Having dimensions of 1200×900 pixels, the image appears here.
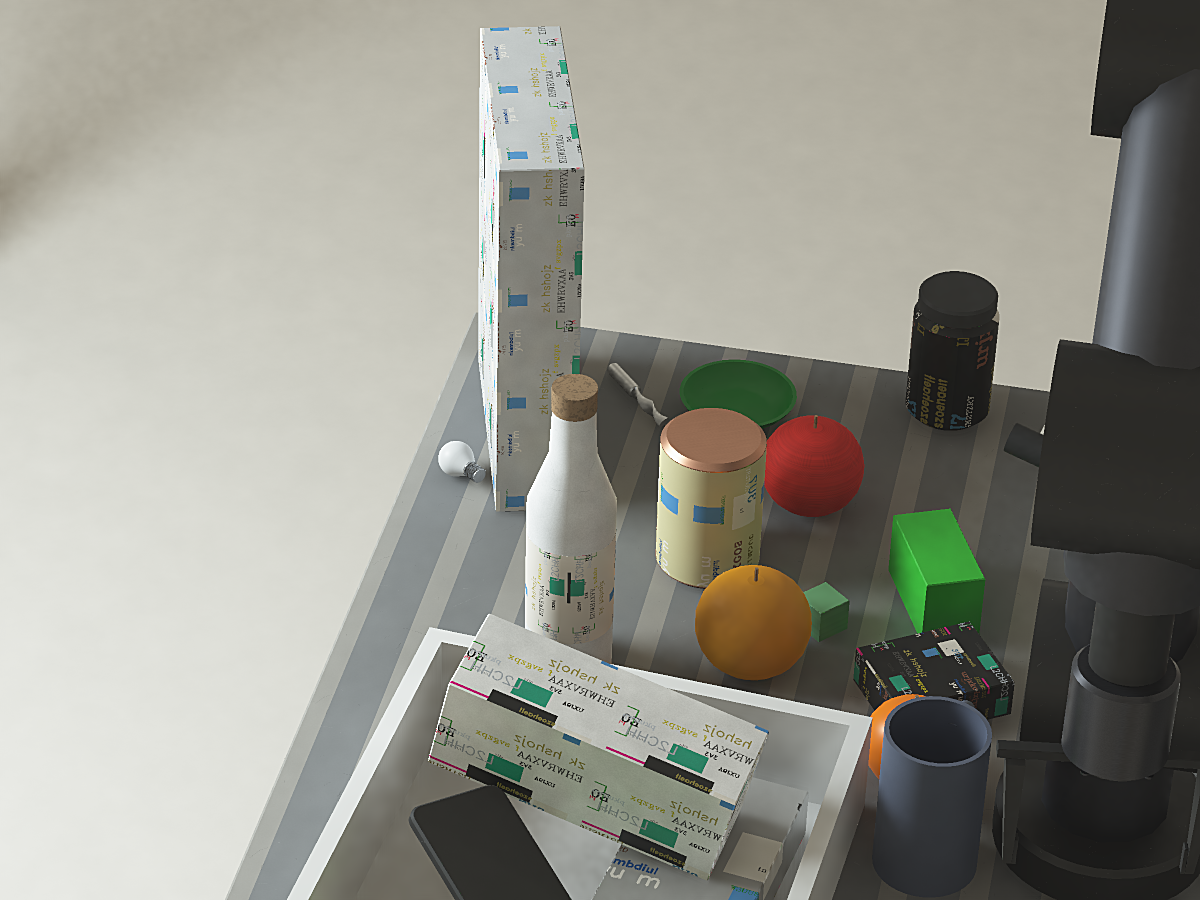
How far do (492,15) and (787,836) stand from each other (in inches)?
92.12

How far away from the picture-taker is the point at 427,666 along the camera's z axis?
235.5cm

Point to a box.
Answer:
(936,669)

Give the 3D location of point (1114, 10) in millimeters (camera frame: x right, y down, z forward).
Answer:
(267, -228, 1874)

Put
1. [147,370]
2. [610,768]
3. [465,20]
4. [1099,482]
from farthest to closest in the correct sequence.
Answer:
[465,20] → [147,370] → [610,768] → [1099,482]

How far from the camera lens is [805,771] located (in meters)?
2.350

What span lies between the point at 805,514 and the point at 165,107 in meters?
1.863

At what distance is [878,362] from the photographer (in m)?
3.888

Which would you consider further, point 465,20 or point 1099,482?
point 465,20

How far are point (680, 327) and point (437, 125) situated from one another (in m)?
0.498

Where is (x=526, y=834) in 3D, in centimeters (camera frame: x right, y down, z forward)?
(-4.6, 23.8, 223.9)

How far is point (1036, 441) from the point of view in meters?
2.494

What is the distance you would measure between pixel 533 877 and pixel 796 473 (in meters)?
0.471

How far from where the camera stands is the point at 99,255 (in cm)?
401.9

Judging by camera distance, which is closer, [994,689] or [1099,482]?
[1099,482]

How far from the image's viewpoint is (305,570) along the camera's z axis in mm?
3573

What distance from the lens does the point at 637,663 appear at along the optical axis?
2.480 m

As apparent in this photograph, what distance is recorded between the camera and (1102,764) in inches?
75.33
